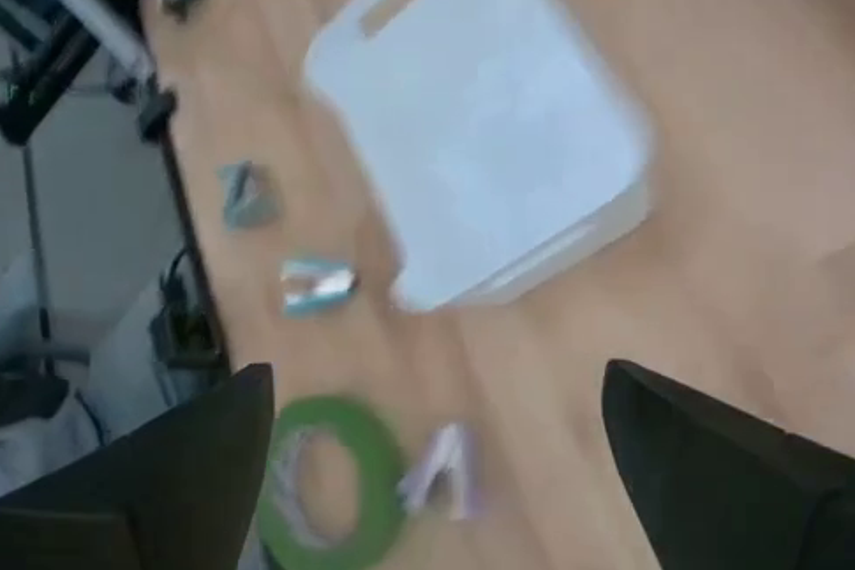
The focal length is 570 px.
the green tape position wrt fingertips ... left by 57 mm, then down by 238 mm, then forward by 189 mm
